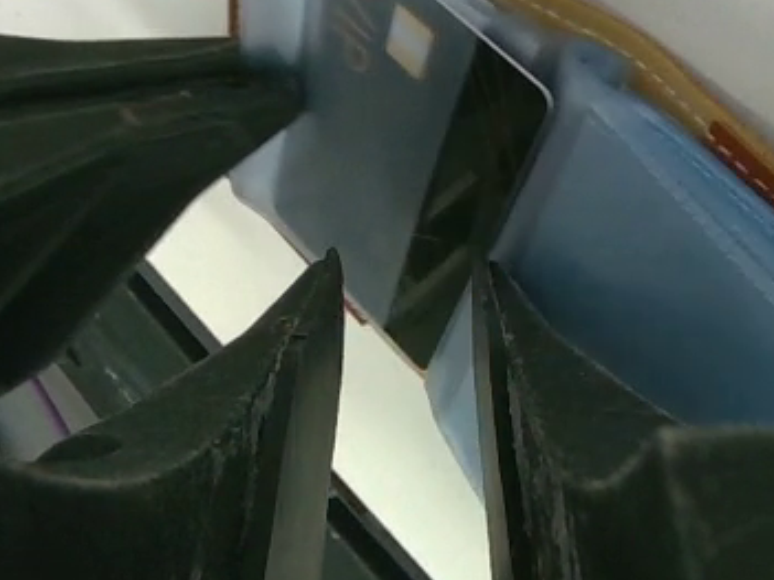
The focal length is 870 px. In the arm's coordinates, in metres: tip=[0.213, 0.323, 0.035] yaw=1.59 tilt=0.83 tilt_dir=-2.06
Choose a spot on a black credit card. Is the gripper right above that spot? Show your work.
Black credit card: pixel (409, 148)
Going straight down, the gripper lands at: (441, 259)
Offset right in the picture ≈ -0.008 m
Offset up in the picture ≈ 0.019 m
Picture right, in the arm's axes = (cos(yaw), sin(yaw)) = (cos(1.59), sin(1.59)) = (-0.019, 1.000)
Picture up, in the arm's axes = (-sin(yaw), cos(yaw)) = (-1.000, -0.019)
Move = offset right * picture right + offset up * picture up = -0.008 * (-0.019, 1.000) + 0.019 * (-1.000, -0.019) = (-0.019, -0.008) m
Goal = tip + move = (0.213, 0.323) + (-0.019, -0.008) = (0.194, 0.315) m
Distance to move = sqrt((-0.019)^2 + (-0.008)^2) = 0.021 m
Lined up (within 0.02 m)? 0.021 >= 0.02, so no
